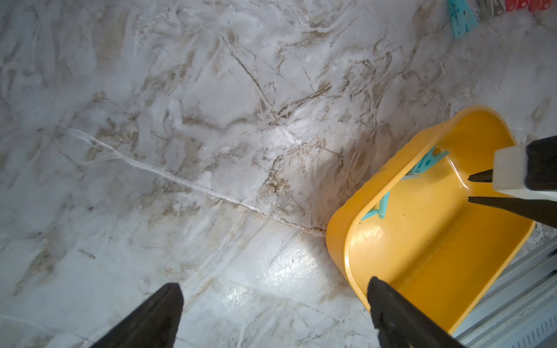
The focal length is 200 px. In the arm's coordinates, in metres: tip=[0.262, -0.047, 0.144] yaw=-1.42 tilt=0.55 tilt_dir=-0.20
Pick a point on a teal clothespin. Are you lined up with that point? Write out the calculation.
Teal clothespin: at (463, 18)
Spot straight below the gripper: (252, 232)
Offset right in the image ≈ 0.300 m
Offset up in the image ≈ 0.274 m
Image right, in the arm's axes = (cos(yaw), sin(yaw)) = (cos(-1.42), sin(-1.42)) = (0.150, -0.989)
Image up, in the arm's axes = (-sin(yaw), cos(yaw)) = (0.989, 0.150)
Move = offset right × image right + offset up × image up = 0.300 × (0.150, -0.989) + 0.274 × (0.989, 0.150) = (0.316, -0.256) m
New position = tip + move = (0.262, -0.047) + (0.316, -0.256) = (0.578, -0.303) m
Length of the move = √(0.316² + (-0.256)²) = 0.407 m
Lined up (within 0.02 m)? 0.407 ≥ 0.02, so no
